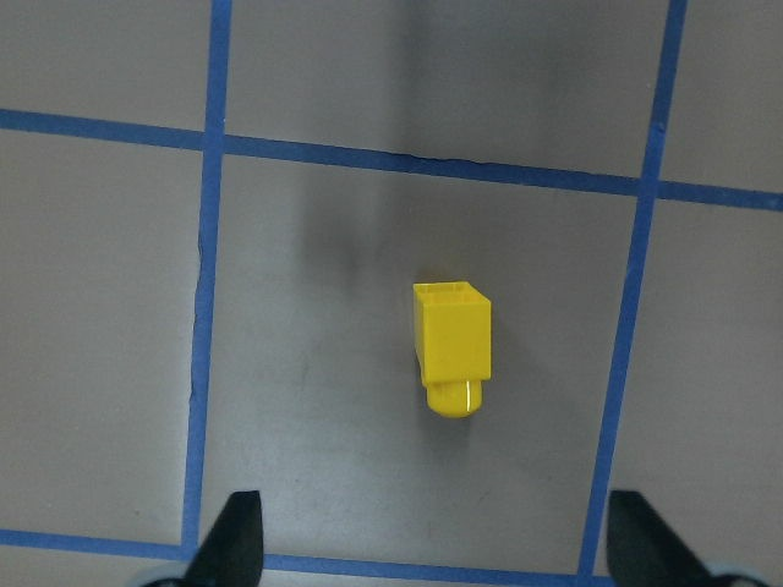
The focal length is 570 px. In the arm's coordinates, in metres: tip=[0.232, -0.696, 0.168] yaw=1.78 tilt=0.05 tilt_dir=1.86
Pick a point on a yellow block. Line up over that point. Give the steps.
Yellow block: pixel (453, 344)
Going straight down, the gripper lands at: (404, 365)
Gap right in the picture ≈ 0.018 m
Gap up in the picture ≈ 0.024 m
Picture right, in the arm's axes = (cos(yaw), sin(yaw)) = (cos(1.78), sin(1.78)) = (-0.208, 0.978)
Picture up, in the arm's axes = (-sin(yaw), cos(yaw)) = (-0.978, -0.208)
Move = gap right × picture right + gap up × picture up = 0.018 × (-0.208, 0.978) + 0.024 × (-0.978, -0.208) = (-0.027, 0.013) m
Goal = tip + move = (0.232, -0.696) + (-0.027, 0.013) = (0.205, -0.683) m
Length of the move = √((-0.027)² + 0.013²) = 0.030 m
Lined up to begin with (within 0.02 m)? 0.030 ≥ 0.02, so no
